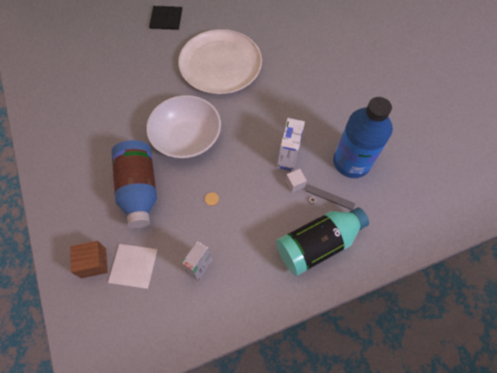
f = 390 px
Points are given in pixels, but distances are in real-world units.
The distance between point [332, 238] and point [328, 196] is 9.8 cm.
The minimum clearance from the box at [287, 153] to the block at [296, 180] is 0.9 cm.
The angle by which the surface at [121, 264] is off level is 0 degrees.
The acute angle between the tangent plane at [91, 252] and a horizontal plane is 0 degrees.
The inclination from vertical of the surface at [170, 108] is 33 degrees.
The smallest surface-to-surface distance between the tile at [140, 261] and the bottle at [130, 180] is 2.7 cm.
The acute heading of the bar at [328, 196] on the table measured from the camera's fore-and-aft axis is 66 degrees.
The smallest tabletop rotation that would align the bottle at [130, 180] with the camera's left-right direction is 78 degrees.
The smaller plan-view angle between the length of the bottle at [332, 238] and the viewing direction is 61 degrees.
